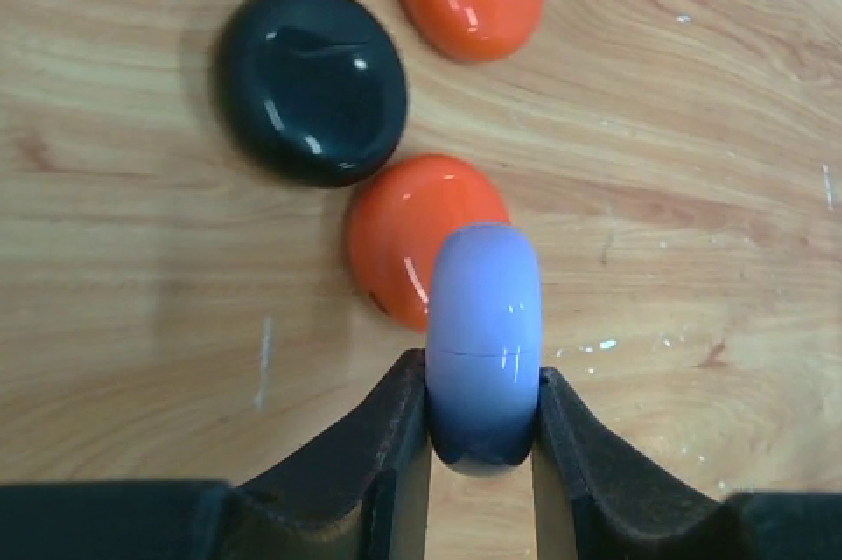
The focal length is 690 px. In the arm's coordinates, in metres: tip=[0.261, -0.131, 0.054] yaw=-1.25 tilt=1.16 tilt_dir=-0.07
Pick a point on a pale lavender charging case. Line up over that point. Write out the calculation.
Pale lavender charging case: pixel (484, 301)
Where the gripper would land: (366, 375)
Offset right in the picture: about -0.023 m (measured in the arm's xy plane; from this camera angle, the point appears right of the landing spot)
Offset up in the picture: about 0.012 m
Picture right, in the arm's axes = (cos(yaw), sin(yaw)) = (cos(-1.25), sin(-1.25)) = (0.315, -0.949)
Picture up, in the arm's axes = (-sin(yaw), cos(yaw)) = (0.949, 0.315)
Move = offset right * picture right + offset up * picture up = -0.023 * (0.315, -0.949) + 0.012 * (0.949, 0.315) = (0.004, 0.026) m
Target = tip + move = (0.261, -0.131) + (0.004, 0.026) = (0.265, -0.105) m
Length of the move = sqrt(0.004^2 + 0.026^2) = 0.026 m
Lined up to begin with (within 0.02 m)? 0.026 >= 0.02, so no
